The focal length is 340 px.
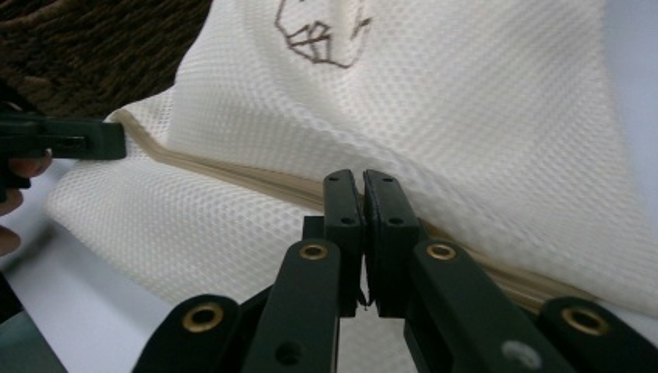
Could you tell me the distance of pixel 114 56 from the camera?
25.4 centimetres

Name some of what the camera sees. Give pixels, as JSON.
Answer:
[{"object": "emblem", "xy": [323, 27]}]

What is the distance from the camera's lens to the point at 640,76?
0.613ft

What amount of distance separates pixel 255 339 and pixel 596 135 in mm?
155

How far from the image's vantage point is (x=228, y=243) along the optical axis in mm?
131

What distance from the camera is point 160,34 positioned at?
0.903 ft

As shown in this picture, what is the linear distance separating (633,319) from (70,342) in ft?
0.864

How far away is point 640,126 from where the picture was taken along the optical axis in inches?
6.63

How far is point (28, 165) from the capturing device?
212 mm

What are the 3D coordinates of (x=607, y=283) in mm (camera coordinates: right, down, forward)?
(80, 28, 96)

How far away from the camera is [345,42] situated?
0.150m

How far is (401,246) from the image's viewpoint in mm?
75

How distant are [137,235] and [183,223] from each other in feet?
0.121

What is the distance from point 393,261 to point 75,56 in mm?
271

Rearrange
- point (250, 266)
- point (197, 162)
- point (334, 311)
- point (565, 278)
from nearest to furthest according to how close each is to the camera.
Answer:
point (334, 311) → point (565, 278) → point (250, 266) → point (197, 162)

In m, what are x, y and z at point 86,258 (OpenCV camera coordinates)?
(-0.172, 0.051, 0.237)

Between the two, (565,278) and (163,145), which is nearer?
(565,278)

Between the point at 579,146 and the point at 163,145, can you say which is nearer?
the point at 579,146
